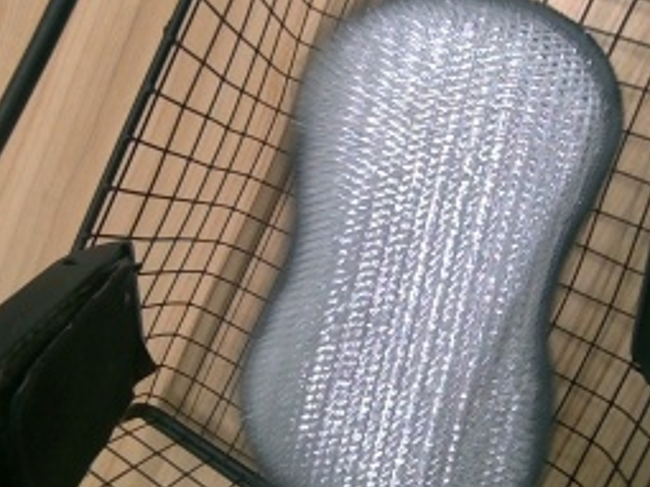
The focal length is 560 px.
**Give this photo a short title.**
Silvery scrubber in a wire basket

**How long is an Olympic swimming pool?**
50 metres

**Depth order question: does the surface at (240, 126) come after the sponge at pixel (437, 271) going away from the camera? Yes or no?**
Yes

**What is the true 3D distance from the surface at (205, 184) to the surface at (375, 376)?**
Approximately 10.0 cm

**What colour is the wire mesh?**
Black

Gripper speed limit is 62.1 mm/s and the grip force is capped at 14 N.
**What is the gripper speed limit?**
62.1 mm/s

**Distance from the sponge at pixel (437, 271) to the surface at (554, 406)?**
Approximately 5.2 cm

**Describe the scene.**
A shiny grey sponge-like pad with a narrowed middle lies over a black wire mesh basket. Light wood with visible grain shows through the mesh. A dark gripper-like part reaches in from the left, and another dark edge shows at the right.

